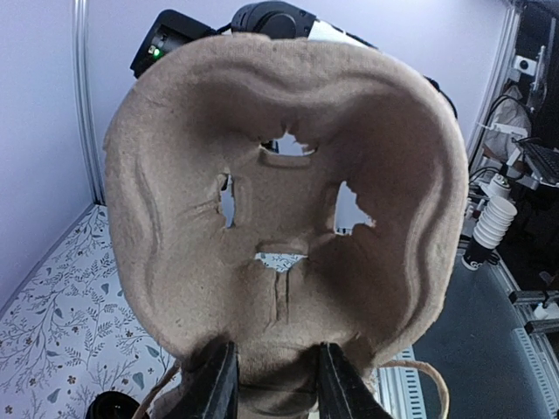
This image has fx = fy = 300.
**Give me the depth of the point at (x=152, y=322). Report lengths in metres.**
Approximately 0.079 m.

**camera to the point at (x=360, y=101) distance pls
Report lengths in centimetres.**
The point at (x=360, y=101) sits about 6.3 cm away.

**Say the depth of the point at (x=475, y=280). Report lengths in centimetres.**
I'd say 69.1 cm.

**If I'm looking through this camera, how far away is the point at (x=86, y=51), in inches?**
I'd estimate 23.3 in.

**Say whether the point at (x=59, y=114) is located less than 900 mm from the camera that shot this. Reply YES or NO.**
YES

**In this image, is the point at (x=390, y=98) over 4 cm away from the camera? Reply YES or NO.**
YES

